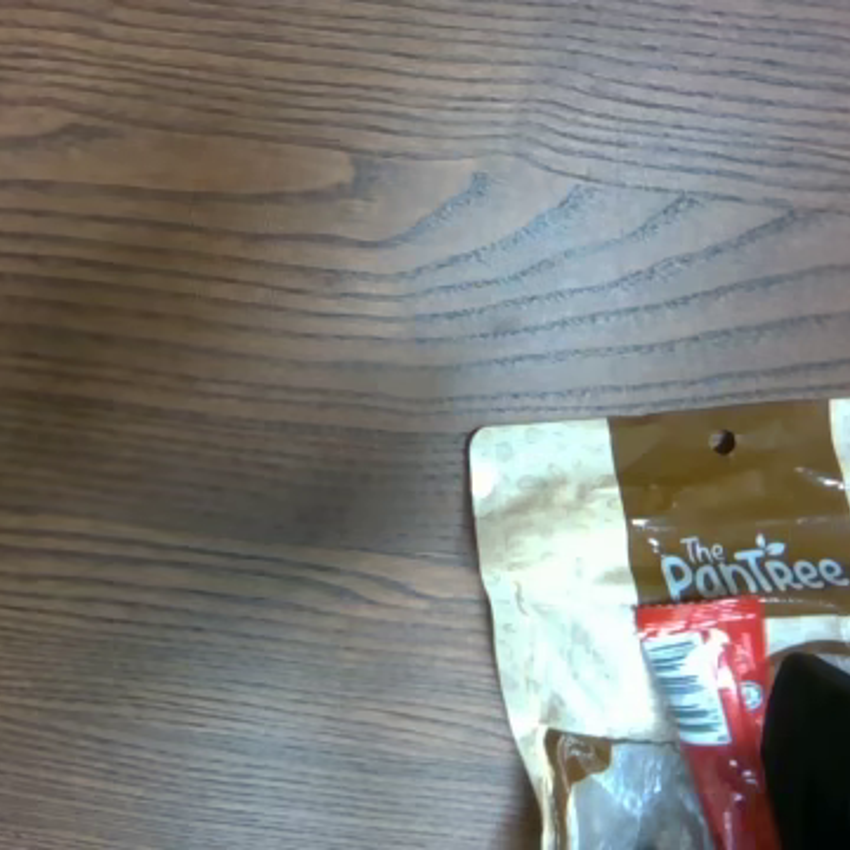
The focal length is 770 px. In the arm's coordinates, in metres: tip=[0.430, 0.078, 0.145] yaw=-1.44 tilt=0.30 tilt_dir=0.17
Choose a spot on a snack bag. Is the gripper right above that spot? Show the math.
Snack bag: at (794, 504)
Where the gripper would land: (342, 456)
Error right in the picture ~ 0.141 m
Error up in the picture ~ -0.011 m
Picture right, in the arm's axes = (cos(yaw), sin(yaw)) = (cos(-1.44), sin(-1.44)) = (0.130, -0.991)
Picture up, in the arm's axes = (-sin(yaw), cos(yaw)) = (0.991, 0.130)
Move = error right * picture right + error up * picture up = 0.141 * (0.130, -0.991) + (-0.011) * (0.991, 0.130) = (0.007, -0.141) m
New position = tip + move = (0.430, 0.078) + (0.007, -0.141) = (0.437, -0.063) m
Length of the move = sqrt(0.007**2 + (-0.141)**2) = 0.141 m
Lined up (within 0.02 m)? 0.141 >= 0.02, so no
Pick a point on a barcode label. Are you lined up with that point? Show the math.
Barcode label: at (678, 664)
Where the gripper would land: (342, 456)
Error right in the picture ~ 0.101 m
Error up in the picture ~ -0.056 m
Picture right, in the arm's axes = (cos(yaw), sin(yaw)) = (cos(-1.44), sin(-1.44)) = (0.130, -0.991)
Picture up, in the arm's axes = (-sin(yaw), cos(yaw)) = (0.991, 0.130)
Move = error right * picture right + error up * picture up = 0.101 * (0.130, -0.991) + (-0.056) * (0.991, 0.130) = (-0.042, -0.107) m
New position = tip + move = (0.430, 0.078) + (-0.042, -0.107) = (0.388, -0.029) m
Length of the move = sqrt((-0.042)**2 + (-0.107)**2) = 0.115 m
Lined up (within 0.02 m)? 0.115 >= 0.02, so no
